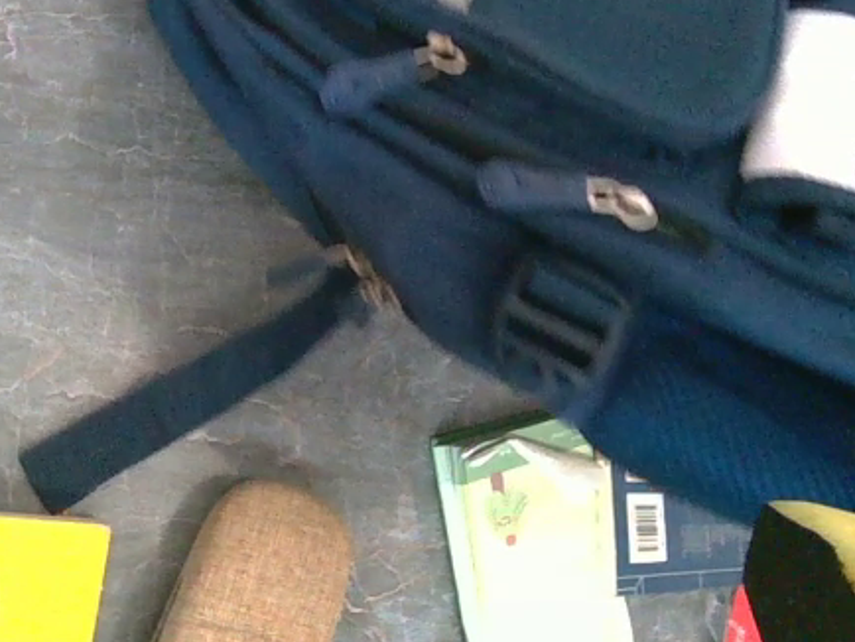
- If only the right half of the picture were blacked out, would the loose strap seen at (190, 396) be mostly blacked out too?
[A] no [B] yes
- A
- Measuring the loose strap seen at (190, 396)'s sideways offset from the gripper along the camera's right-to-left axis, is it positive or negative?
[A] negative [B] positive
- B
